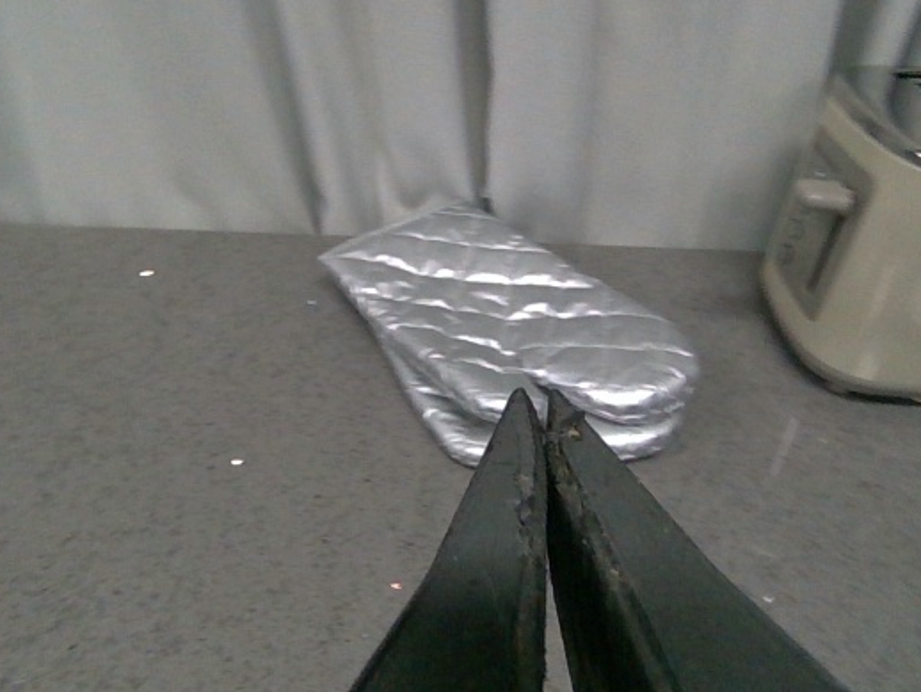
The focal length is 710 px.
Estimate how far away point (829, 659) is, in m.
0.341
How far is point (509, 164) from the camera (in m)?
0.588
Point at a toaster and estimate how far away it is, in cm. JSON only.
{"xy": [895, 262], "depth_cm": 42.2}
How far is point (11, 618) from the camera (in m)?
0.344
